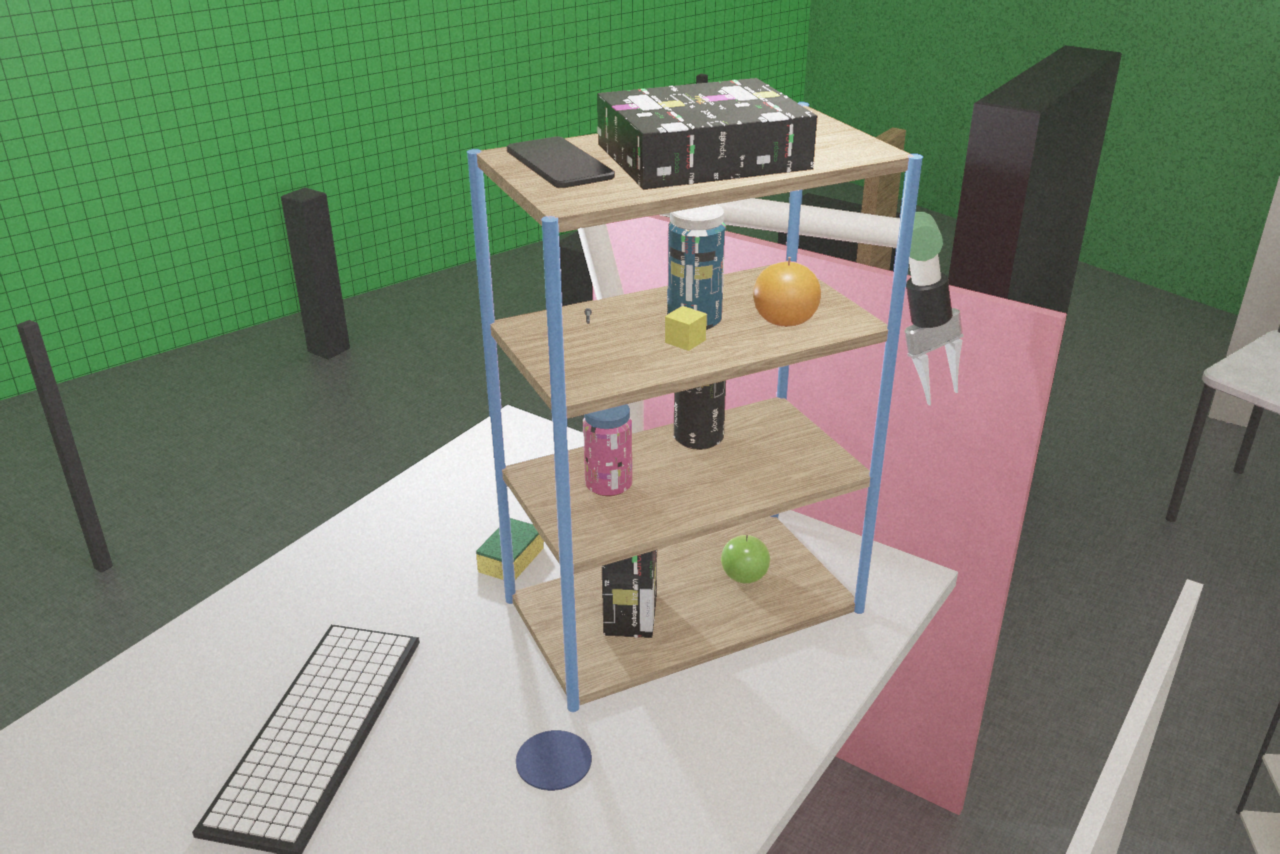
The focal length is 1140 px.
<question>What is the Euclidean distance between the coaster at 553,760 and the jar at 608,450?
[1] 38 centimetres
[2] 63 centimetres
[3] 14 centimetres
[4] 23 centimetres</question>
<answer>1</answer>
<question>What's the depth to the sponge at 521,552?
[1] 167 centimetres
[2] 320 centimetres
[3] 88 centimetres
[4] 611 centimetres</question>
<answer>1</answer>
<question>Depth estimate for the coaster at 553,760, please.
[1] 138 centimetres
[2] 72 centimetres</question>
<answer>1</answer>
